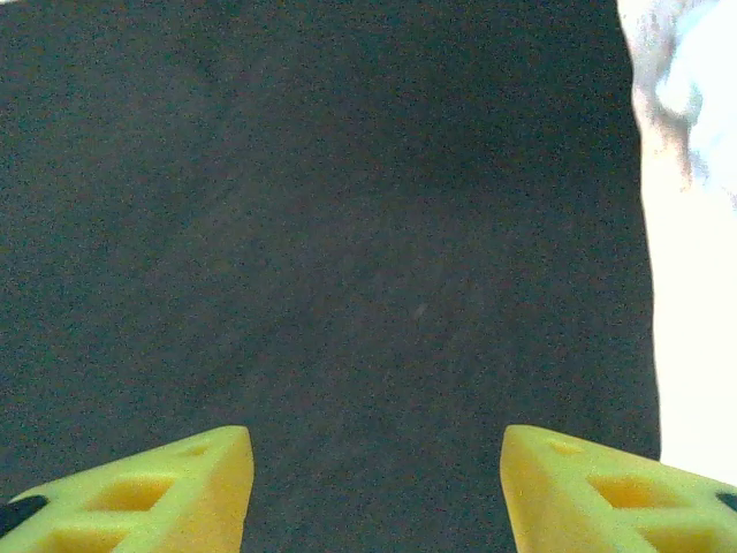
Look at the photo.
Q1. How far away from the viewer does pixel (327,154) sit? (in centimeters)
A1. Approx. 23.6 centimeters

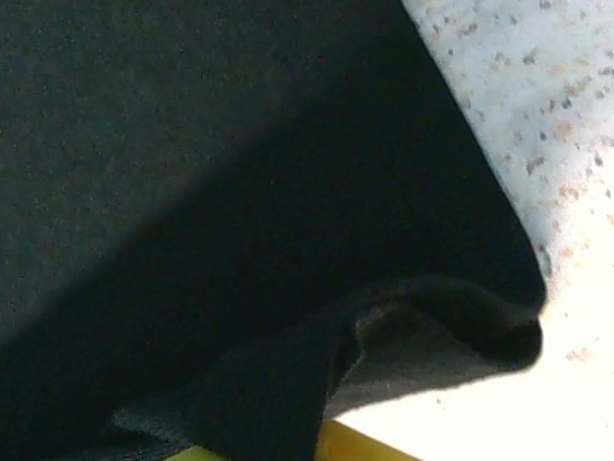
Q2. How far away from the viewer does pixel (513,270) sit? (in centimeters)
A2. Approx. 15.0 centimeters

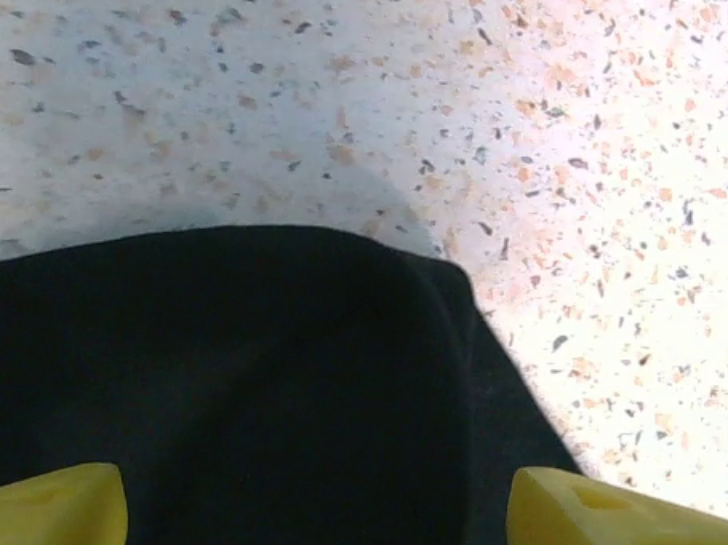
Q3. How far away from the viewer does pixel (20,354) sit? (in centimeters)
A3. Approx. 9.5 centimeters

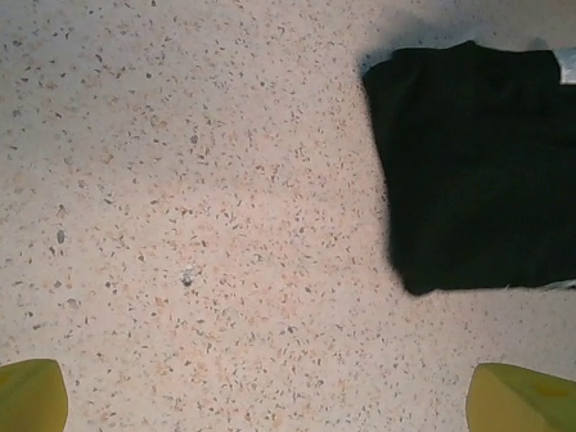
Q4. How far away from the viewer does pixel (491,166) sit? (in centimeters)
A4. Approx. 34.3 centimeters

